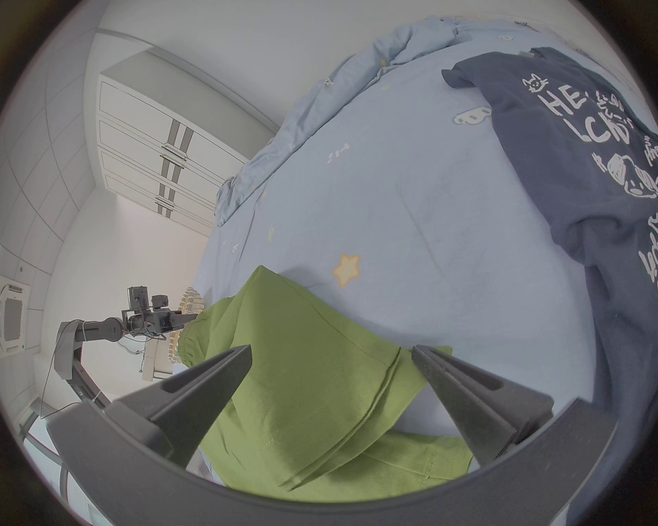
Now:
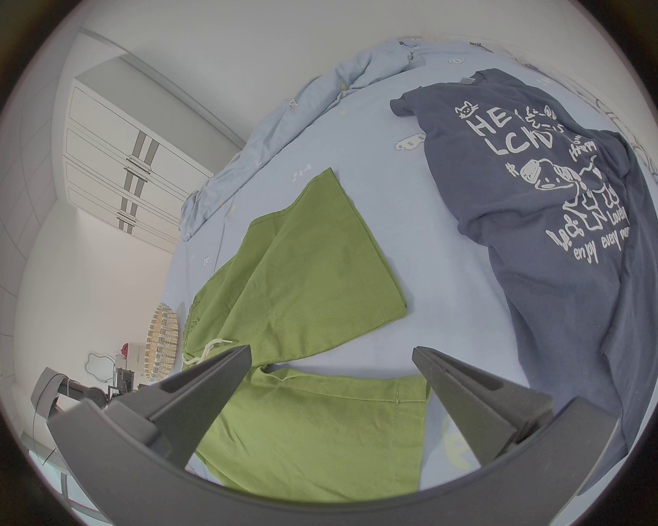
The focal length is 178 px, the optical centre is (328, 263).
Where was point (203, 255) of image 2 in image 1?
[233, 242]
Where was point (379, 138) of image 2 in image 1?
[432, 112]
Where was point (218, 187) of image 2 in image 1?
[252, 172]
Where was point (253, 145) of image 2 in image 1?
[287, 127]
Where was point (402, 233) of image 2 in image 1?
[472, 232]
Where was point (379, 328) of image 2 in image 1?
hidden
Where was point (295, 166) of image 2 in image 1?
[331, 147]
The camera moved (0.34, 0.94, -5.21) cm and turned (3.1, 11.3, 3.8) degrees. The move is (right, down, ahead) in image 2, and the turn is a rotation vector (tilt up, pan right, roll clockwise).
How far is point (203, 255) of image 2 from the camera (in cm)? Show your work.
In image 1: (233, 242)
Lens distortion: too large to triangulate
Depth by eye ~ 52.9 cm
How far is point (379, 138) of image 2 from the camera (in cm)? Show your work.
In image 1: (432, 112)
Lens distortion: too large to triangulate
Depth by eye ~ 26.2 cm
